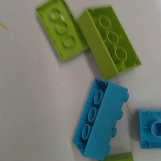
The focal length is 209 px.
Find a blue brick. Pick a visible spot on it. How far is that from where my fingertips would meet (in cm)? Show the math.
Where the fingertips would meet: pixel (84, 140), depth ≈ 9.4 cm
Blue brick: pixel (100, 118), depth ≈ 16.8 cm
Forward = object depth - fingertip depth = 16.8 - 9.4 = 7.4 cm
Right of the fingertips ≈ 1.4 cm
Down from the fingertips ≈ 1.0 cm
Distance = √(forward² + right² + down²) = √(7.4² + 1.4² + 1.0²) = 7.6 cm
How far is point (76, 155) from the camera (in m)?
0.201
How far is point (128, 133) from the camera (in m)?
0.195
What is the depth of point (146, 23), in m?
0.206
